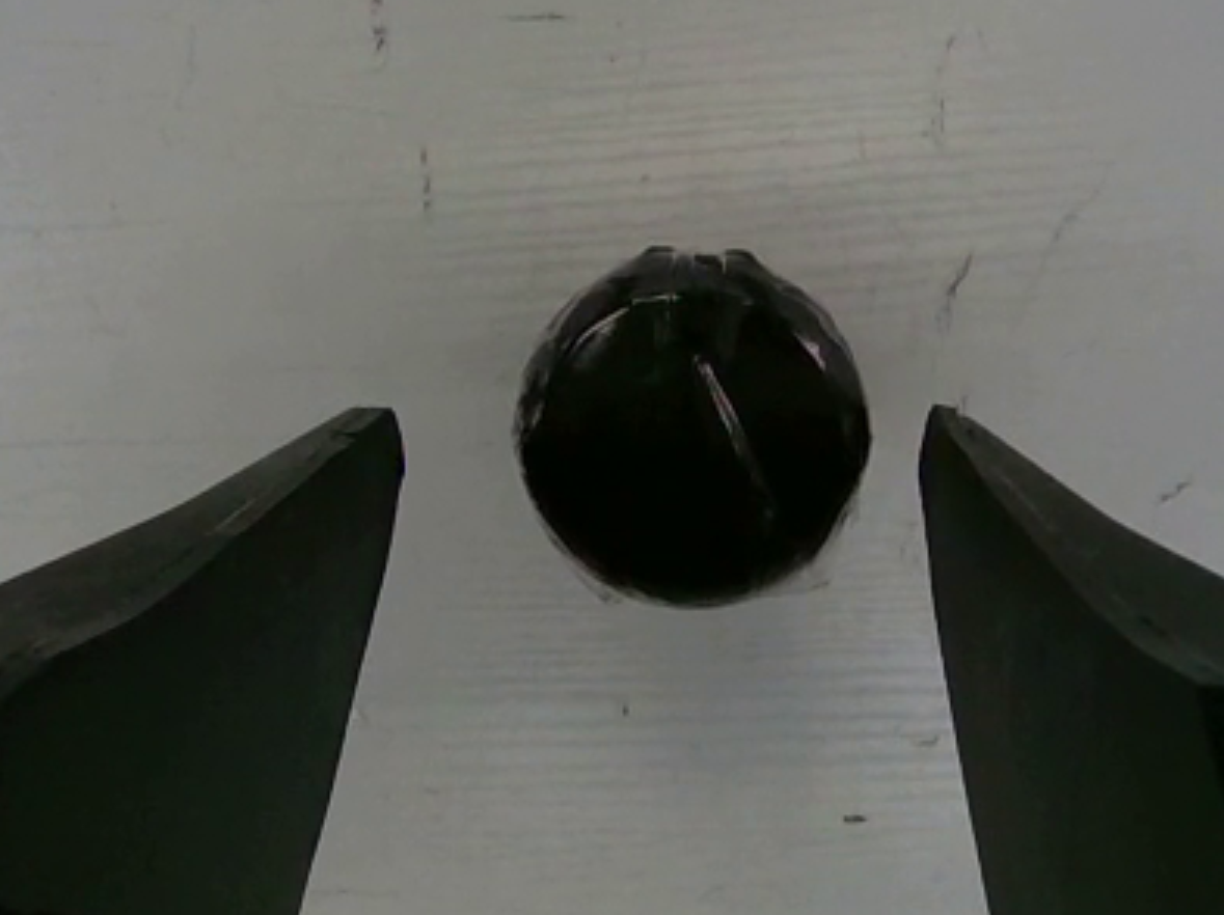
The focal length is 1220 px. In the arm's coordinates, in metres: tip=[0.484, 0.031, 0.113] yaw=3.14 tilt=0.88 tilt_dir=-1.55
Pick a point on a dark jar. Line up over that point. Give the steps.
Dark jar: pixel (692, 427)
Spot straight below the gripper: (656, 440)
Error right in the image ~ 0.005 m
Error up in the image ~ 0.003 m
Image right, in the arm's axes = (cos(yaw), sin(yaw)) = (cos(3.14), sin(3.14)) = (-1.000, 0.002)
Image up, in the arm's axes = (-sin(yaw), cos(yaw)) = (-0.002, -1.000)
Move = error right * image right + error up * image up = 0.005 * (-1.000, 0.002) + 0.003 * (-0.002, -1.000) = (-0.005, -0.003) m
Target = tip + move = (0.484, 0.031) + (-0.005, -0.003) = (0.479, 0.028) m
Distance to move = sqrt((-0.005)**2 + (-0.003)**2) = 0.006 m
Lined up before the move (within 0.02 m)? 0.006 < 0.02, so yes
